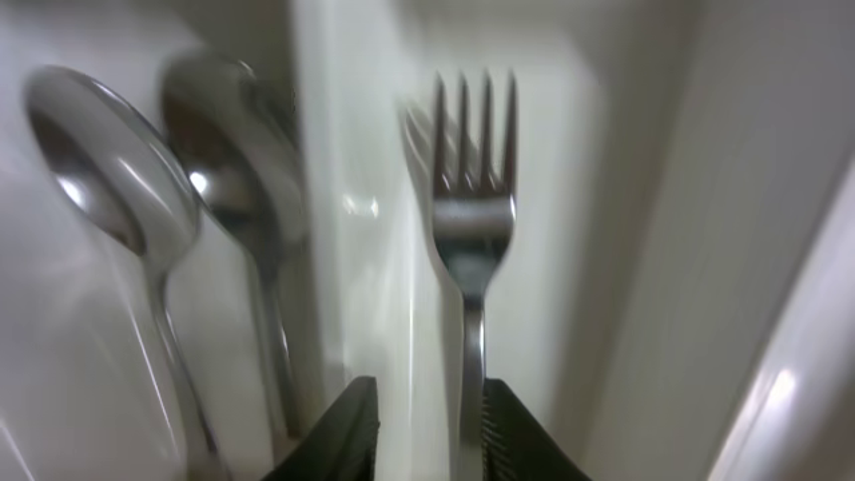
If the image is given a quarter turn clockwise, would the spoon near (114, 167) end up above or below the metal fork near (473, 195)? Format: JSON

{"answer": "above"}

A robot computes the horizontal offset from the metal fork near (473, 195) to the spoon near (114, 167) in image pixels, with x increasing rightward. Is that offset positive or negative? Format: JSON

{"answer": "negative"}

